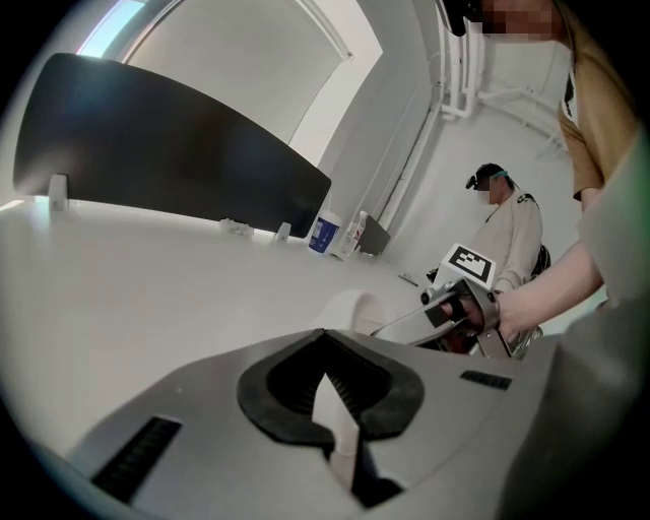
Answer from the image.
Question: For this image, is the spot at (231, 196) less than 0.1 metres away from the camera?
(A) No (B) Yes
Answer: (A)

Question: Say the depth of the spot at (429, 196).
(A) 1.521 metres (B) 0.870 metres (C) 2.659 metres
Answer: (A)

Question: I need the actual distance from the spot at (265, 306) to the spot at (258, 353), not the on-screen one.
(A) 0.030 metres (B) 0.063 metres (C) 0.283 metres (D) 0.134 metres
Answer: (D)

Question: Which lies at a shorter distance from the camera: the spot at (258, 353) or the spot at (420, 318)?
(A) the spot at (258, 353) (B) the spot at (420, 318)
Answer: (A)

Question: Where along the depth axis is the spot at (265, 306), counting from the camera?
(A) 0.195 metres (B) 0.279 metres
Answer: (A)

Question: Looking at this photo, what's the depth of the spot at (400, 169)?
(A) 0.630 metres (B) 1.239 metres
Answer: (B)

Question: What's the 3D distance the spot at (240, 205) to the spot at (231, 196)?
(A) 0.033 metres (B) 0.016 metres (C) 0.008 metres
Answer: (A)

